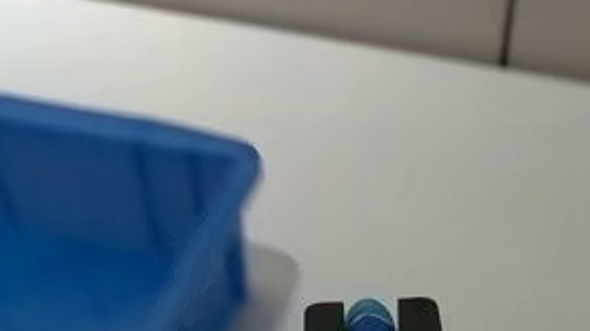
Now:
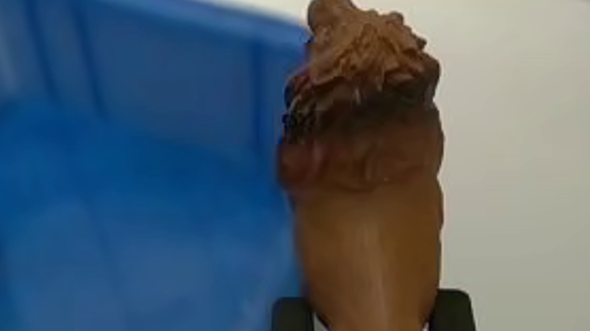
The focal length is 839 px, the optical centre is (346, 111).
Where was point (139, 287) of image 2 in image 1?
out of view
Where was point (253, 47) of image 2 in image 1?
[137, 150]
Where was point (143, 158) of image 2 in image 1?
[54, 258]
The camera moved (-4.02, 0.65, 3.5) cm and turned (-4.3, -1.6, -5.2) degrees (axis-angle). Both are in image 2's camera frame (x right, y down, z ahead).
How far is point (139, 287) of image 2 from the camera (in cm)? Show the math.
Same point in image 1: out of view, so can't triangulate
Estimated depth: about 30.0 cm
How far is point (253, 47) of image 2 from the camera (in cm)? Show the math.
Same point in image 1: (137, 150)
Lens distortion: small
Without the rotation = (137, 150) rotated by (4.3, 1.6, 5.2) degrees = (162, 69)
Parallax in x = 162 - 253 = -91 px
Pixels from centre = 162 - 346 = -184 px
Depth = (focal length * move right - pixels from centre * move ahead) / parallax = (839 * (-4.02) - (-184) * 3.5) / (-91) = (-3372.78 - (-644)) / (-91) = -2728.78 / (-91) = 30.0 cm
